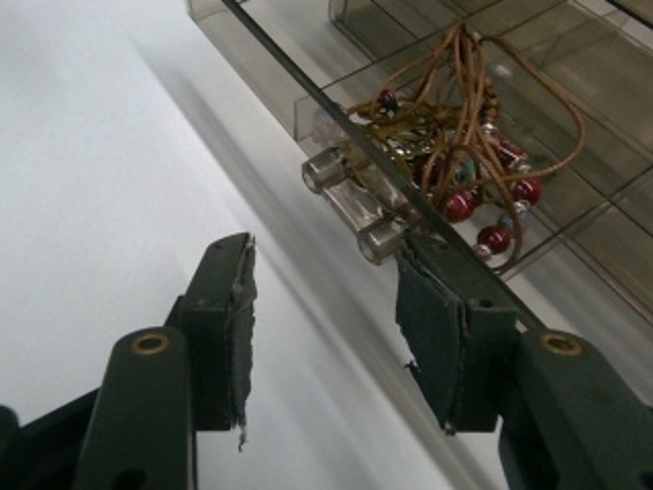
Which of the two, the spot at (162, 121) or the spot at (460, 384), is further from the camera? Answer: the spot at (162, 121)
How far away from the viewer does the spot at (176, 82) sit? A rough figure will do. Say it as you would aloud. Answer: nineteen centimetres
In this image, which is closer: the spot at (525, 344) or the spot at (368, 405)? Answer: the spot at (525, 344)
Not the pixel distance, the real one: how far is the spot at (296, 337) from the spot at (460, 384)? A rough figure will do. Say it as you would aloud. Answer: seven centimetres
